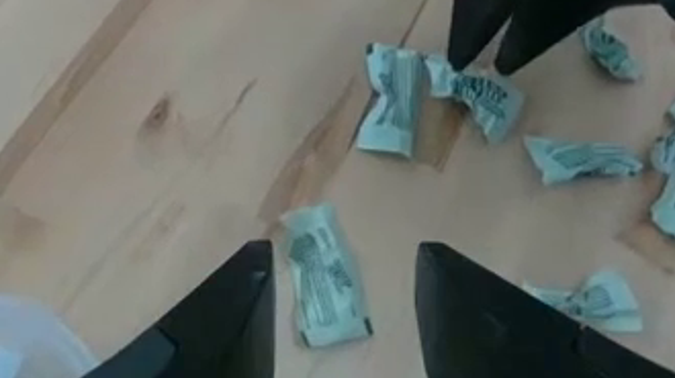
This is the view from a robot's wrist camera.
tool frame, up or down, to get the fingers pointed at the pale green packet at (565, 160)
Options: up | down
down
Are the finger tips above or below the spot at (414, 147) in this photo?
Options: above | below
below
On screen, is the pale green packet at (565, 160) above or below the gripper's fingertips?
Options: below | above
above
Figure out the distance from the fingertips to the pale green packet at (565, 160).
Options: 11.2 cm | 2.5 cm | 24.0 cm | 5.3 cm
24.0 cm
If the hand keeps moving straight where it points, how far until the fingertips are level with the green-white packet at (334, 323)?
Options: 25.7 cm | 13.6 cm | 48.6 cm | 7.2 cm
13.6 cm
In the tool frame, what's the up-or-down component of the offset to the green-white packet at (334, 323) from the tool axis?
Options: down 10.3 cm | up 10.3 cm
down 10.3 cm
